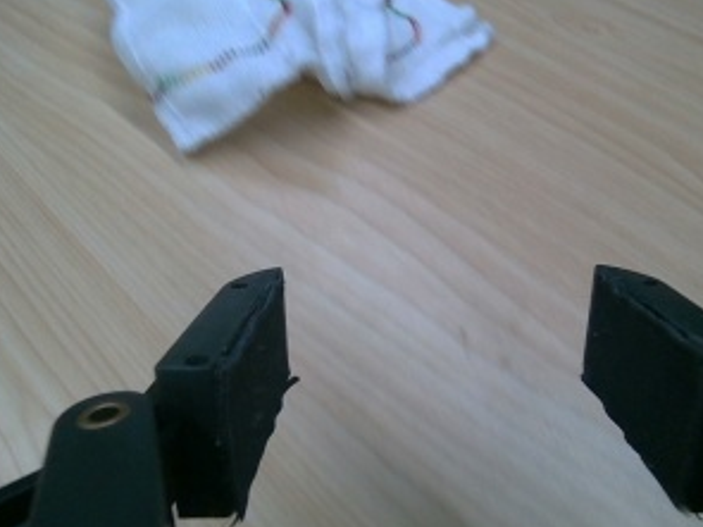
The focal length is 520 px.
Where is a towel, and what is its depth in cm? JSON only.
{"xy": [220, 39], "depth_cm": 21.2}
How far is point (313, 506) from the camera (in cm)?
13.8
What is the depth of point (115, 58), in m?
0.239
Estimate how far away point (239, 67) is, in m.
0.208
